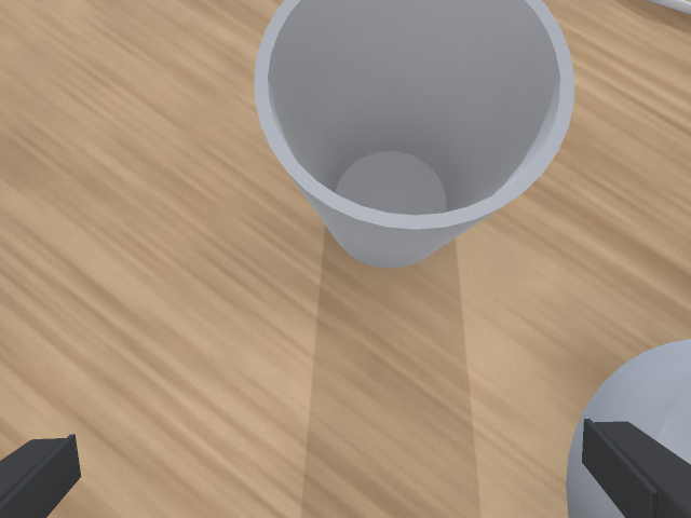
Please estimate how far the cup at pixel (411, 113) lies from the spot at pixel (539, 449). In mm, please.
122 mm
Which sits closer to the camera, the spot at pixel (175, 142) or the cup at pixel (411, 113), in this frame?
the cup at pixel (411, 113)
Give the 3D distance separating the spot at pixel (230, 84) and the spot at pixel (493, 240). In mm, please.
122 mm
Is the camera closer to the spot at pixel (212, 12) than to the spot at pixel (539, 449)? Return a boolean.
false
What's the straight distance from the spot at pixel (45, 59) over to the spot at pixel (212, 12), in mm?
72 mm
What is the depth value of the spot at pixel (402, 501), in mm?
174 mm
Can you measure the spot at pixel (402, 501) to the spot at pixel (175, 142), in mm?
158 mm
